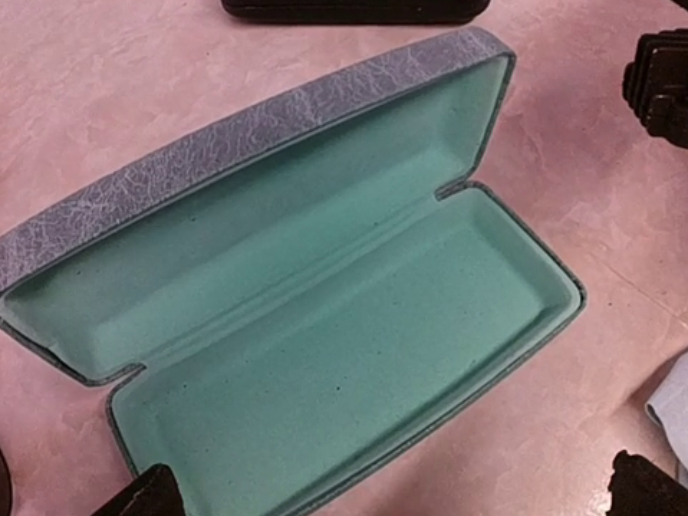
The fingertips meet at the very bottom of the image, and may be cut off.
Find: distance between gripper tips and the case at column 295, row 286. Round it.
9 cm.
